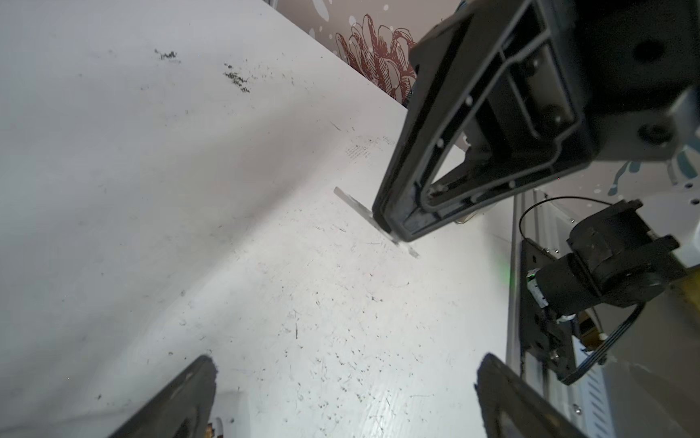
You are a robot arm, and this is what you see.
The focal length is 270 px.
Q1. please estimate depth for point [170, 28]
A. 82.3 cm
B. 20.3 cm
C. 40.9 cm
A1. C.

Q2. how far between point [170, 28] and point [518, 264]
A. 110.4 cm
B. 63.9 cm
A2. B.

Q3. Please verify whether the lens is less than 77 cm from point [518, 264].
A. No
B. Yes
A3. B.

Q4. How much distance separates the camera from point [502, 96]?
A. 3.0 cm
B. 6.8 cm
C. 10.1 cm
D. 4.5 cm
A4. C.

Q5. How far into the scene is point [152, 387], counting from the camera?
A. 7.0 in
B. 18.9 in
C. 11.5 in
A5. A.

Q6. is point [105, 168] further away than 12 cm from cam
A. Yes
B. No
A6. A.

